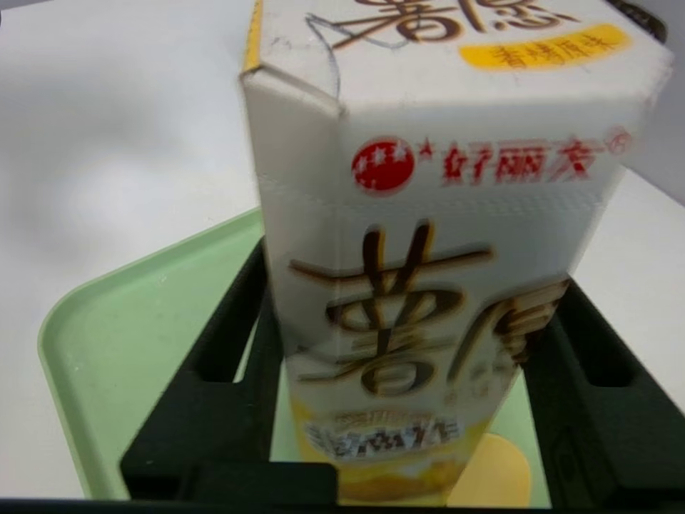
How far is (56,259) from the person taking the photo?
31.0cm

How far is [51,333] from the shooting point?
0.885 feet

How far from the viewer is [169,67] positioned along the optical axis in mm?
453

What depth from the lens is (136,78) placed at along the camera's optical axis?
1.446 feet

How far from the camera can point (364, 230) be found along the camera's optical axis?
0.234 ft

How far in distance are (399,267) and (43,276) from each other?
0.30 m

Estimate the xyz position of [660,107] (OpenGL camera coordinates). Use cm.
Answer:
(24.1, 11.4, -34.3)

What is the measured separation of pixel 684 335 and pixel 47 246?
1.381 ft

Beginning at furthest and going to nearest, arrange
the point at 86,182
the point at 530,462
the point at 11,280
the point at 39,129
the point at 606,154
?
the point at 39,129 → the point at 86,182 → the point at 11,280 → the point at 530,462 → the point at 606,154

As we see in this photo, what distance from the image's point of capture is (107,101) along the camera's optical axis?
1.369 ft

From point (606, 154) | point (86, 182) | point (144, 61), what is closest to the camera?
point (606, 154)

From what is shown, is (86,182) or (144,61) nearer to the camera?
(86,182)

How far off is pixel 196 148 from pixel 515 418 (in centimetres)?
30.7

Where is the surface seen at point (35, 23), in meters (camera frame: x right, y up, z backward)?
(-0.326, 0.248, -0.498)

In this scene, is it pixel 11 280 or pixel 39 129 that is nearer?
pixel 11 280

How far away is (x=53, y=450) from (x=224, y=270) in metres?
0.13

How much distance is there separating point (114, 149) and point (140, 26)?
205 millimetres

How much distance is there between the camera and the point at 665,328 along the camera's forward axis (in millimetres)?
287

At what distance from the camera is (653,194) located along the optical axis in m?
0.36

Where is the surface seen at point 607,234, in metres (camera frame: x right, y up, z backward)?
(0.196, 0.017, -0.335)

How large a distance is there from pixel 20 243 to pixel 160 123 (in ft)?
0.49

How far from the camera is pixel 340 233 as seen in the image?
71mm

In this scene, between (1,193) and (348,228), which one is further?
(1,193)
